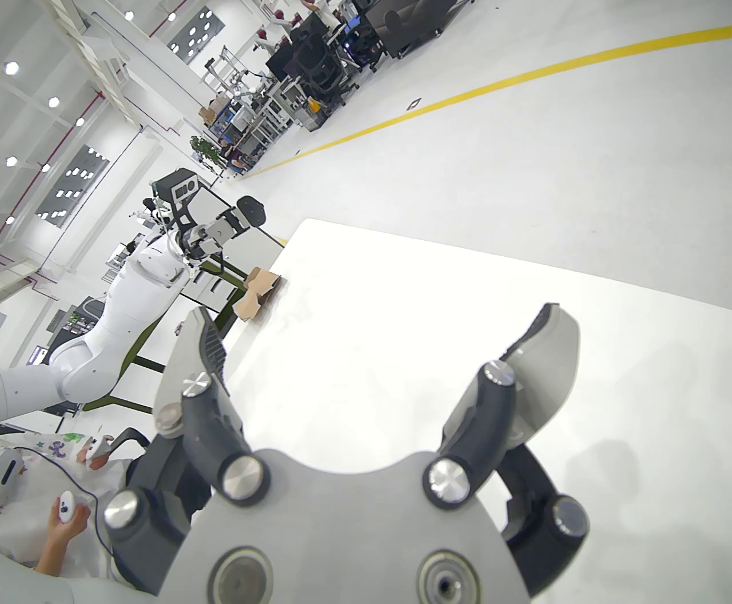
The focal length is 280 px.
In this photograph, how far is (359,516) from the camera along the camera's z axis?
0.166 ft

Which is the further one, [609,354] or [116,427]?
[116,427]

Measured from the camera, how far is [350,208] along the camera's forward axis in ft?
6.98

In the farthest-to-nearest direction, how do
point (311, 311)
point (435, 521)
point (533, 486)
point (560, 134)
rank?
1. point (560, 134)
2. point (311, 311)
3. point (533, 486)
4. point (435, 521)

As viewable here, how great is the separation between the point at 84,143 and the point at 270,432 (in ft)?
24.76

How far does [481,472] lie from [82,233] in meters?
6.99

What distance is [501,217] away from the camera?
3.783ft

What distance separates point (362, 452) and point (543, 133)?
1.52m

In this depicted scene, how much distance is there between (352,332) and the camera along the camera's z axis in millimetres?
449

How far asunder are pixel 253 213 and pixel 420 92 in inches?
100.59

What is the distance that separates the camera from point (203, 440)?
62mm

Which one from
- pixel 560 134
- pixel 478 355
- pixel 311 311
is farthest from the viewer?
pixel 560 134

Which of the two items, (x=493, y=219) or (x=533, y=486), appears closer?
(x=533, y=486)

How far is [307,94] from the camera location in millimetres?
3527

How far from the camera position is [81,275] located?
14.853 feet

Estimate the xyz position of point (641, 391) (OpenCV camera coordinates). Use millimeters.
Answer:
(210, 82, 186)

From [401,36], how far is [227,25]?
479.6cm

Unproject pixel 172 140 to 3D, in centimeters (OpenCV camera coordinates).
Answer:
(-390.3, -291.5, 544.5)

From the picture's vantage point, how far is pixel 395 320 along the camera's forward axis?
0.40 meters

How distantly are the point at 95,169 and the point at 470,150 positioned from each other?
7029 mm

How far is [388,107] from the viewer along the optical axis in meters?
2.66

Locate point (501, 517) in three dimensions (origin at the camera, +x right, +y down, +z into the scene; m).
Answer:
(0.111, 0.186, 0.199)

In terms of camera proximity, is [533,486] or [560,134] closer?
[533,486]
